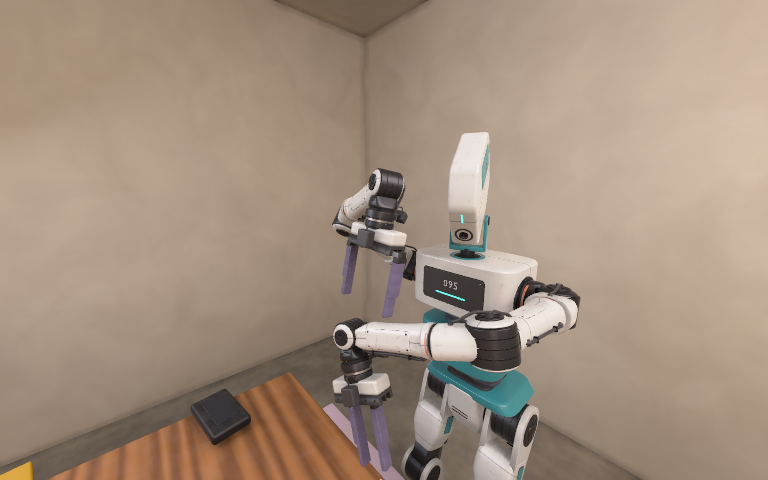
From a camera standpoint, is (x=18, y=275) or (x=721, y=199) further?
(x=18, y=275)

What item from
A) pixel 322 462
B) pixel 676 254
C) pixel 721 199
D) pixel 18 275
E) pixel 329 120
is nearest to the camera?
pixel 322 462

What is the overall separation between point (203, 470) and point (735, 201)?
2.039 metres

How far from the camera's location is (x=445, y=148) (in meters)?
2.119

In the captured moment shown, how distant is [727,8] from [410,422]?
245.1 cm

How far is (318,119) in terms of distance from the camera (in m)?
2.439

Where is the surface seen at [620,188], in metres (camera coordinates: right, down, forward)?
(1.151, -0.251, 1.402)

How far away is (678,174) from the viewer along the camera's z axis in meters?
1.250

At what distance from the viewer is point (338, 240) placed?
2.754 m

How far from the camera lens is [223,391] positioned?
38.16 inches

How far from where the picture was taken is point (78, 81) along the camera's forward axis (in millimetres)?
1518

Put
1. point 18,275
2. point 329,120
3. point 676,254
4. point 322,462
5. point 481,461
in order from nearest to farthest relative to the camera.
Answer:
point 322,462, point 481,461, point 676,254, point 18,275, point 329,120

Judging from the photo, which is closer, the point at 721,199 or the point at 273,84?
the point at 721,199

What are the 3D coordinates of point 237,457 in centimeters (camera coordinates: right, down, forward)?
(-39.2, 58.2, 77.1)

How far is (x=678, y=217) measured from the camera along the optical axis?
1267mm

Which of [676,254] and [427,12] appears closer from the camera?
[676,254]

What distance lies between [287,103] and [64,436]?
2541mm

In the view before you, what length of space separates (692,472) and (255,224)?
2.845 meters

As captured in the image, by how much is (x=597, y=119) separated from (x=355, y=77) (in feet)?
6.486

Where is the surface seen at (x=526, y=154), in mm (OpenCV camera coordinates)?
(843, -506, 1705)

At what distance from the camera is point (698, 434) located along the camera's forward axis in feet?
4.287

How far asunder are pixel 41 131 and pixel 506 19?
8.453 feet

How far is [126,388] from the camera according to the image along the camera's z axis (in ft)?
6.045
